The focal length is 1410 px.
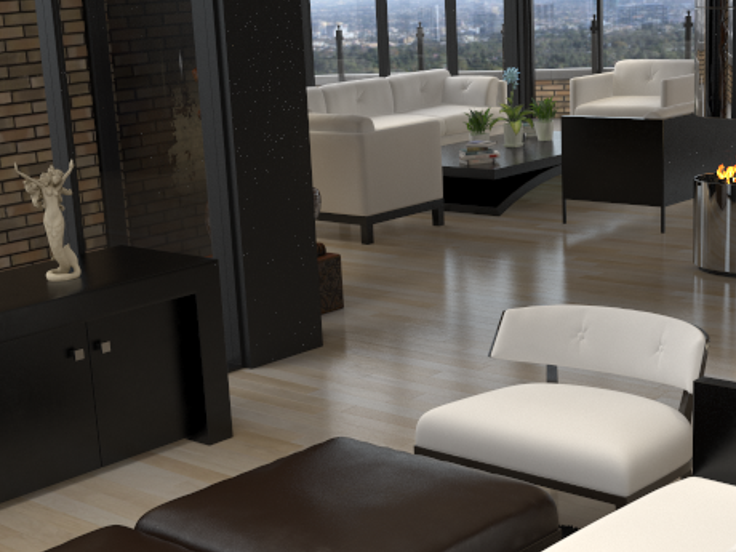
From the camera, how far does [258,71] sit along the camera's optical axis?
21.4 ft

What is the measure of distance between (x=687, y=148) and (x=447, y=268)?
1990mm

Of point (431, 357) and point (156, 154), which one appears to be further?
point (431, 357)

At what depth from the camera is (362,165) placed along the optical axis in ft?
31.0

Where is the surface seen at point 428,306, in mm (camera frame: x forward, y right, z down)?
(7741, 328, 170)

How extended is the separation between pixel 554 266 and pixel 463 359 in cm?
208

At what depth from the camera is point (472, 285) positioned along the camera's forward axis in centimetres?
818

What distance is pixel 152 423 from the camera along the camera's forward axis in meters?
5.50

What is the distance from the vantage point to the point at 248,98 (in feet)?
21.3

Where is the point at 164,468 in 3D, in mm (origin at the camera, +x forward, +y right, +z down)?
(5385, -784, 739)

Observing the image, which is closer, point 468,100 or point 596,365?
point 596,365

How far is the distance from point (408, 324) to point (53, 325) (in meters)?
2.73

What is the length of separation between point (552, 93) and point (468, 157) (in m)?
4.34

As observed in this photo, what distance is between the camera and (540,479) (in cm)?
421

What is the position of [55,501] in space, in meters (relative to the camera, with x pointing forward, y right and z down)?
(5.09, -1.14, 0.82)

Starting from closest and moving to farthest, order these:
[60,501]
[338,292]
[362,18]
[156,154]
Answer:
1. [60,501]
2. [156,154]
3. [338,292]
4. [362,18]

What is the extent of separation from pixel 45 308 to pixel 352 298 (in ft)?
10.6

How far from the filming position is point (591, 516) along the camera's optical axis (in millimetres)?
4698

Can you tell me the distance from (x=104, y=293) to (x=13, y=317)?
0.39 metres

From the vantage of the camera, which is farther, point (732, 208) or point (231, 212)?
point (732, 208)

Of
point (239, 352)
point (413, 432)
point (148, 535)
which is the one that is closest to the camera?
point (148, 535)

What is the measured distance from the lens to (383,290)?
26.9 ft

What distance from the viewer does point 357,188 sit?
9521 mm
